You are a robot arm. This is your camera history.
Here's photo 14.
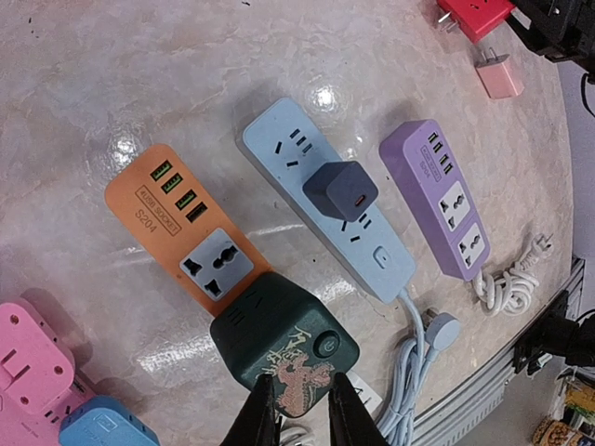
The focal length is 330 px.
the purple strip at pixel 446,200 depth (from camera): 260 millimeters
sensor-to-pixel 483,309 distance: 336 millimeters
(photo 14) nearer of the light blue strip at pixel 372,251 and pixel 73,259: pixel 73,259
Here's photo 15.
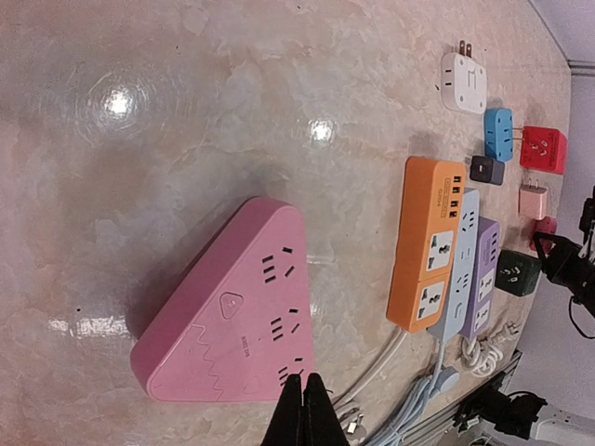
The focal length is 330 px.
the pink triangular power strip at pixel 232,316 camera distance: 171 millimeters
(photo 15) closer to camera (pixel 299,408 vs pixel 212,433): pixel 299,408
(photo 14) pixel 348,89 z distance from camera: 244 millimeters
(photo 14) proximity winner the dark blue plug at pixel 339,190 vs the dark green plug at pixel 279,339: the dark green plug
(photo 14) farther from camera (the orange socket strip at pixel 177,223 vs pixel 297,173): pixel 297,173
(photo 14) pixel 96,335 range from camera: 192 millimeters
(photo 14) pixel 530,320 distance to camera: 432 millimeters
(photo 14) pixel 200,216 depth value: 182 millimeters
